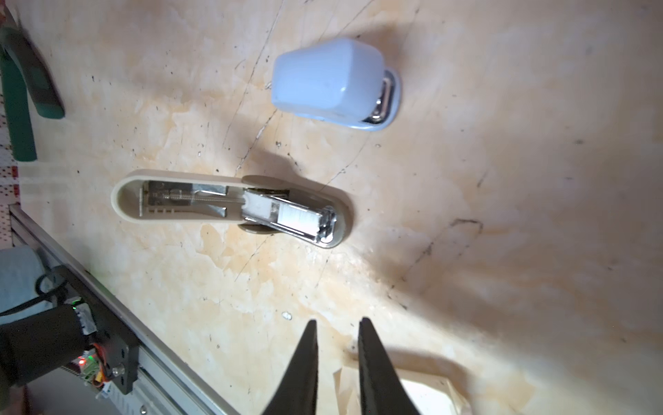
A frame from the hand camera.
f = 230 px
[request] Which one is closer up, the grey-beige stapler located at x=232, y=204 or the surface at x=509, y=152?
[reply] That would be the surface at x=509, y=152.
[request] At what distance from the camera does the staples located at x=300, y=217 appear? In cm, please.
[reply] Looks like 12.5cm.
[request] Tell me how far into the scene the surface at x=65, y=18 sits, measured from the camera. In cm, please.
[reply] Maybe 24.8cm.
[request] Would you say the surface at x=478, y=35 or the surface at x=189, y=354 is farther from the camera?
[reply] It's the surface at x=189, y=354.
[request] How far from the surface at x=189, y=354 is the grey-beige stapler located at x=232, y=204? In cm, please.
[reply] That's roughly 17.4cm.
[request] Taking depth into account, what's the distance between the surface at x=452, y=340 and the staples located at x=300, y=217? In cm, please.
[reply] Just about 9.6cm.
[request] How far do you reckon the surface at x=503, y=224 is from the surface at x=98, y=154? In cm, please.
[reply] They're about 36.5cm apart.
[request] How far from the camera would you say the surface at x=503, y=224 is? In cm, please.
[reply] The surface at x=503, y=224 sits about 10.0cm away.
